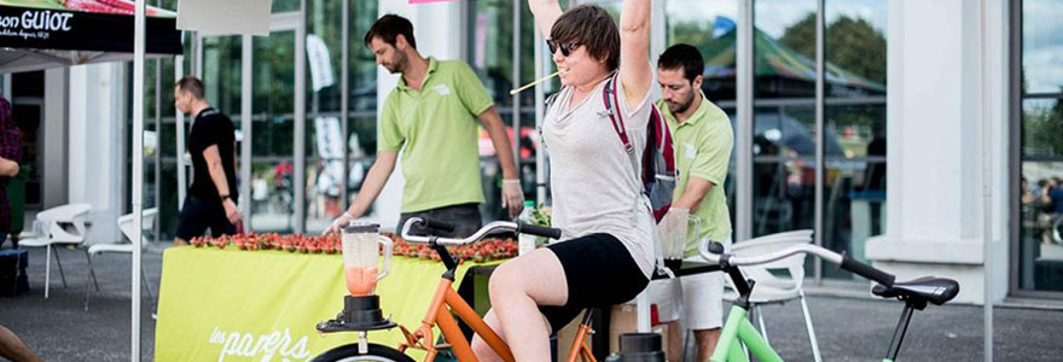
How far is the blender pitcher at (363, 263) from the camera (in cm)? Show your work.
Opposite edges: (366, 222), (366, 296)
Real size ≈ 22.7 cm
Size in pixels = 296 - 222 = 74 px
Focal length ≈ 1200 px
Distance = focal length · real size / size in pixels = 1200 · 22.7 / 74 = 368.1 cm
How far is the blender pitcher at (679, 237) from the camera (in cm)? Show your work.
Opposite edges: (679, 208), (679, 260)
Real size ≈ 17.1 cm
Size in pixels = 260 - 208 = 52 px
Distance = focal length · real size / size in pixels = 1200 · 17.1 / 52 = 394.6 cm
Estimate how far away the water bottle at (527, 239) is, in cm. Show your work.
Opposite edges: (526, 200), (526, 252)
Real size ≈ 18.5 cm
Size in pixels = 252 - 200 = 52 px
Distance = focal length · real size / size in pixels = 1200 · 18.5 / 52 = 426.9 cm
